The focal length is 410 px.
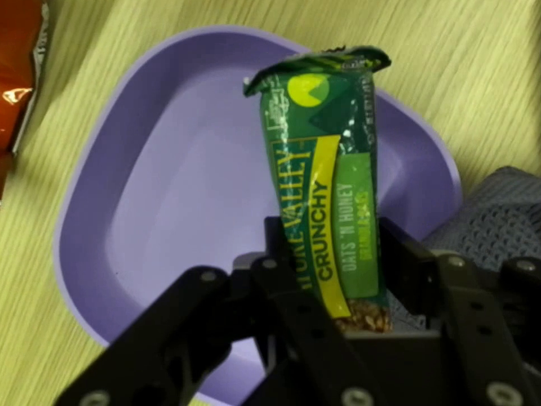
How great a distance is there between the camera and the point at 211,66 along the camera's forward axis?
21.8 cm

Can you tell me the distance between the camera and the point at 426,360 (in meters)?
0.092

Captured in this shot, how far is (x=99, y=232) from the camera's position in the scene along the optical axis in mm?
228

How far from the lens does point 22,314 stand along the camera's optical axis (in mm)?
251

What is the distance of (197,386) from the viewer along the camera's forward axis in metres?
0.113

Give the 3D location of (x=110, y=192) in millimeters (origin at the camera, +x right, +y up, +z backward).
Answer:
(-88, 6, -224)

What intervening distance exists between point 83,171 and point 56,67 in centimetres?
6.9

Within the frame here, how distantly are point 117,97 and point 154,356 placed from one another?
141 millimetres

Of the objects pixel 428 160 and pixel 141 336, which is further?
pixel 428 160

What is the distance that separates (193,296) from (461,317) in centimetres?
6.6

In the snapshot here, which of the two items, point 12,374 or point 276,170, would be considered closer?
point 276,170

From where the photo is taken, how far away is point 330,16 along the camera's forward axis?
0.711ft

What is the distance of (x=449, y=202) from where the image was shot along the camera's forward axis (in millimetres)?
207

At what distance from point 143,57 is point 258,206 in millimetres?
98

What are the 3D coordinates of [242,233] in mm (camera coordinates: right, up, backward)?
(-16, -17, -238)

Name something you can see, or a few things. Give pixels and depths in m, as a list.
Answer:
- green Nature Valley granola bar (321, 141): 0.139 m
- shallow purple plate (189, 168): 0.231 m
- dark grey cloth (522, 220): 0.194 m

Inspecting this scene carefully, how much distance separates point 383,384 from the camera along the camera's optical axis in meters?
0.085

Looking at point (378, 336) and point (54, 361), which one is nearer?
point (378, 336)
